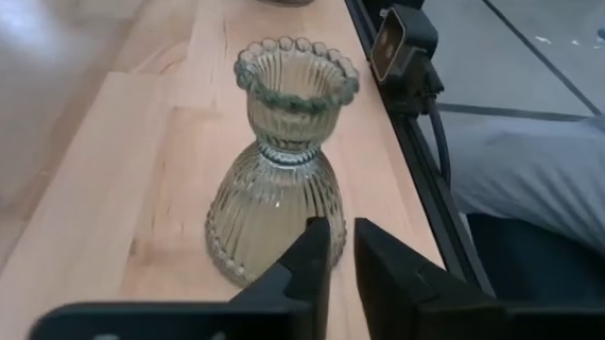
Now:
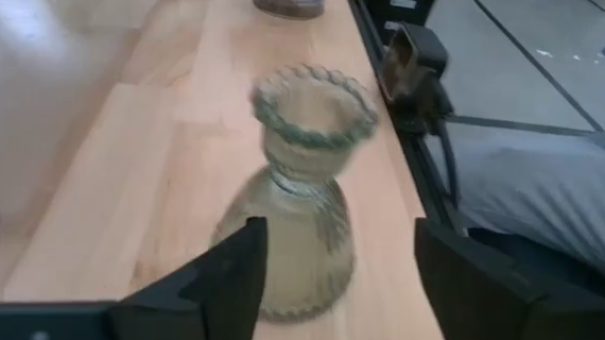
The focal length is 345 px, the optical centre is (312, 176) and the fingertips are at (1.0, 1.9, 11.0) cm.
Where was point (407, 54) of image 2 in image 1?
[398, 37]
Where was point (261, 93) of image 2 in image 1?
[243, 62]
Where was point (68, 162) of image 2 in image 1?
[63, 147]
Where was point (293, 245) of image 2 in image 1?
[282, 216]
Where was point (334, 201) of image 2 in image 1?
[322, 172]
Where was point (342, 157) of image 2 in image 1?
[324, 123]
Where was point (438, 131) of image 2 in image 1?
[429, 109]
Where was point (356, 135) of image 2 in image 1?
[336, 100]
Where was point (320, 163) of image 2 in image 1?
[302, 129]
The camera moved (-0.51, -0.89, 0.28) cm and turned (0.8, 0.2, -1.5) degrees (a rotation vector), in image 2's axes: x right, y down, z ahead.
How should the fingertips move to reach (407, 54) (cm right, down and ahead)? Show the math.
Same point in image 1: (398, 37)
Lens distortion: small
Without the rotation = (398, 37) rotated by (-0.8, -0.2, 1.5) degrees = (400, 45)
Shift in y = 45 − 54 = -9 px, too small to triangulate
Depth by eye ≈ 24.1 cm
Right of the camera = (x − centre x) × depth ÷ focal length = (407 − 312) × 24.1 ÷ 345 = 6.6 cm
Down from the camera = (y − centre y) × depth ÷ focal length = (54 − 176) × 24.1 ÷ 345 = -8.5 cm
From the fingertips = (right, down, depth) − fingertips = (6.6, -8.5, 24.1) − (1.0, 1.9, 11.0) = (5.6, -10.4, 13.1) cm
If I closed now, would that point be between the fingertips? no
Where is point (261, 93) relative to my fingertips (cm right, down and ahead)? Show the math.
Same point in image 1: (243, 62)
Lens distortion: small
Without the rotation = (243, 62) rotated by (-0.8, -0.2, 1.5) degrees = (245, 65)
Shift in y = 65 − 93 = -28 px
Pixels from centre = 65 − 176 = -111 px
Depth = (focal length × move down − pixels from centre × move ahead) ÷ shift = (345 × (-0.89) − (-111) × 0.28) ÷ (-28) = (-307.05 − (-31.08)) ÷ (-28) = -275.97 ÷ (-28) = 9.9 cm
Right of the camera = (x − centre x) × depth ÷ focal length = (261 − 312) × 9.9 ÷ 345 = -1.5 cm
Down from the camera = (y − centre y) × depth ÷ focal length = (93 − 176) × 9.9 ÷ 345 = -2.4 cm
From the fingertips = (right, down, depth) − fingertips = (-1.5, -2.4, 9.9) − (1.0, 1.9, 11.0) = (-2.5, -4.3, -1.1) cm
If I closed now, would that point be between the fingertips? no
